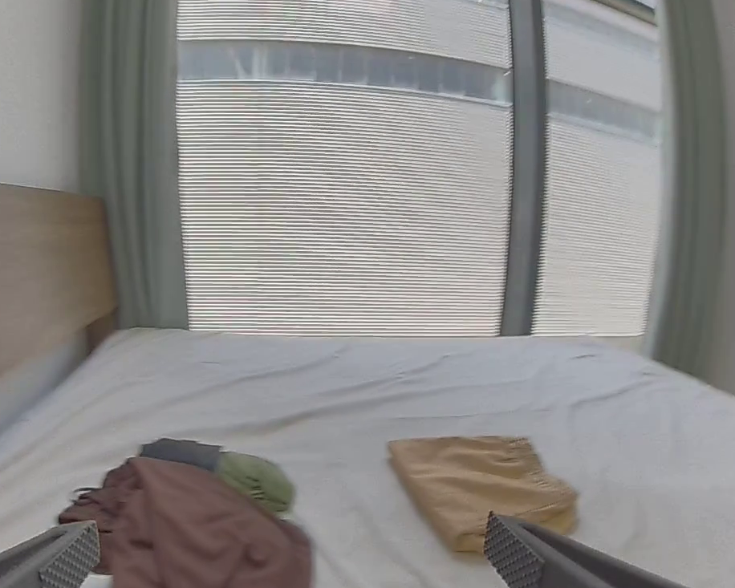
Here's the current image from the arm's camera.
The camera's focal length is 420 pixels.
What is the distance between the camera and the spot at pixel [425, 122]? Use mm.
1637
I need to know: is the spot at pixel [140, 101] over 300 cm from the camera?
No.
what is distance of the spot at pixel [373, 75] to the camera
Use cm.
155.2
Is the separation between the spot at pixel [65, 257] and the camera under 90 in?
Yes.
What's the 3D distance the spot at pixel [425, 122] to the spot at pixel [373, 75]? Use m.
0.277
